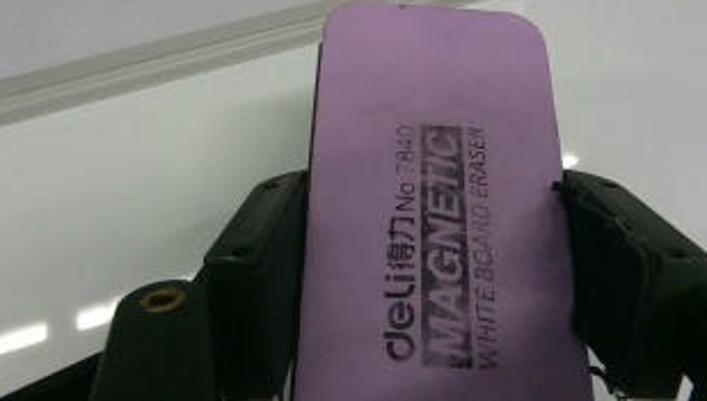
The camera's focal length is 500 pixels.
Give an estimate of the distance between point column 53, row 92 and the purple magnetic whiteboard eraser at column 440, row 250.
=> 0.145m
I want the one farther from the camera, point column 53, row 92 or the purple magnetic whiteboard eraser at column 440, row 250.
=> Point column 53, row 92
Where along the depth axis is point column 399, row 33, counting from the camera?
=> 0.100m
